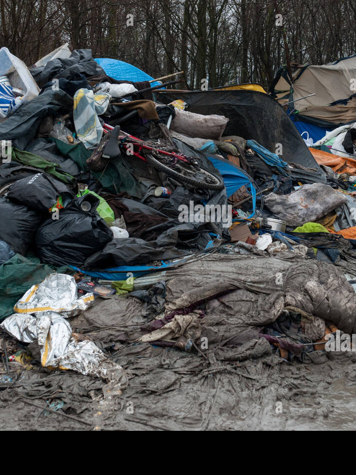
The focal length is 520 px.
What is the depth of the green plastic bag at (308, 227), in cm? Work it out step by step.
Opposite edges: (292, 230), (328, 230)
Real span ≈ 38.8 cm
Span in the image = 328 − 292 = 36 px
Distance = focal length × real span ÷ span in the image = 520 × 38.8 ÷ 36 = 560.4 cm
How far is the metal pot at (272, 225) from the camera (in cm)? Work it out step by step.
Opposite edges: (262, 222), (286, 226)
Real span ≈ 26.4 cm
Span in the image = √((286 − 262)² + (226 − 222)²) = 24 px
Distance = focal length × real span ÷ span in the image = 520 × 26.4 ÷ 24 = 572.0 cm
